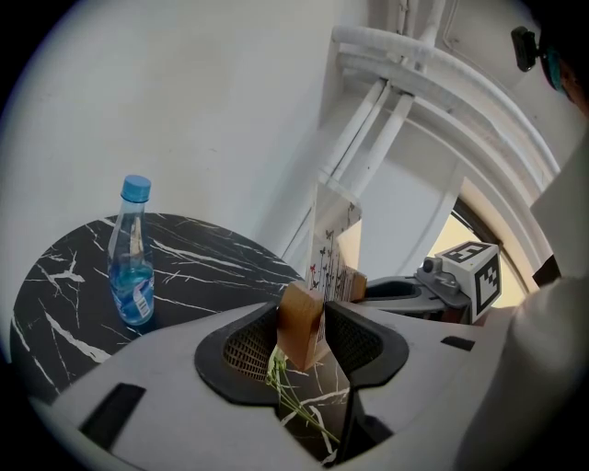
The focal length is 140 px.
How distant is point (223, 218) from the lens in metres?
0.68

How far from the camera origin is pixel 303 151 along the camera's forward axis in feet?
3.00

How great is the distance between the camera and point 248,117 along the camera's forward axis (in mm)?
462

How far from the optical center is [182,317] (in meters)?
0.20

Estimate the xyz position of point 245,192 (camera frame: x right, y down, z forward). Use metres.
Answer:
(-0.282, -0.231, 0.718)

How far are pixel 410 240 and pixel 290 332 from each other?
999 millimetres

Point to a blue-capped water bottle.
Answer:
(132, 258)

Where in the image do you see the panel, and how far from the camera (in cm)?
(333, 242), 11.2 cm

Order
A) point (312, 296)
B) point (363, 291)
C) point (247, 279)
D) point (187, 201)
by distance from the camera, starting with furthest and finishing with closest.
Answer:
point (187, 201)
point (247, 279)
point (363, 291)
point (312, 296)

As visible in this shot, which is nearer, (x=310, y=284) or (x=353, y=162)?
(x=310, y=284)

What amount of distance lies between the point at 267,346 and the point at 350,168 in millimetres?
813

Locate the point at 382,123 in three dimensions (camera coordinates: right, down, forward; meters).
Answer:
(0.511, -0.667, 0.622)

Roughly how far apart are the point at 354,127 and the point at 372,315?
35.69 inches

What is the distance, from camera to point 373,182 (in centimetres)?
81.2

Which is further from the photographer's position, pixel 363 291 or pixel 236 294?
pixel 236 294

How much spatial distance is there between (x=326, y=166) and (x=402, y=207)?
56.1 centimetres

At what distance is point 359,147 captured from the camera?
26.54 inches

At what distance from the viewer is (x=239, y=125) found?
0.46 m

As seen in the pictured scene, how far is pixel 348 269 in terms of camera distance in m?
0.13
